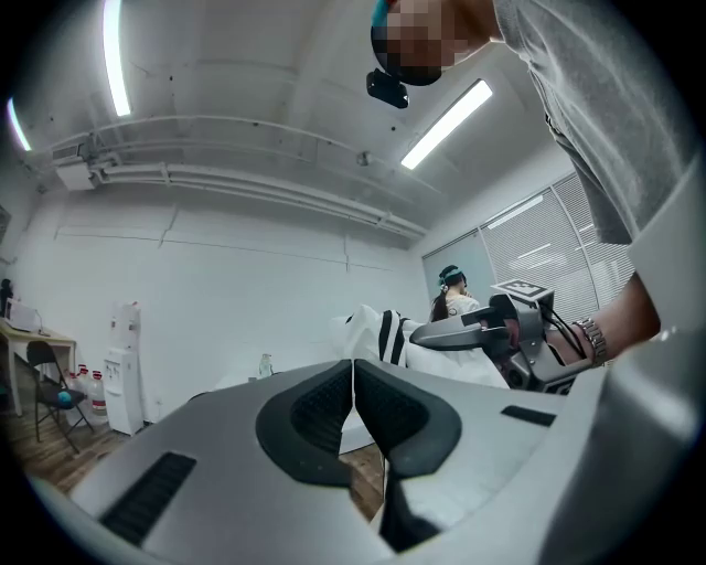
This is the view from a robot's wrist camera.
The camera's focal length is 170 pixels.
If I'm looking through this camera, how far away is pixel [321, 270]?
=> It's about 220.8 centimetres away.
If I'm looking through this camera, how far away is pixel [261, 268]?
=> It's about 183.8 centimetres away.
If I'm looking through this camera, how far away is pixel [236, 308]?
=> It's about 157.2 centimetres away.
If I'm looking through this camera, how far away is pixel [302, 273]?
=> It's about 207.2 centimetres away.
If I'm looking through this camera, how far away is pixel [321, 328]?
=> It's about 195.4 centimetres away.
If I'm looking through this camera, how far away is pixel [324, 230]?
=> It's about 245.6 centimetres away.
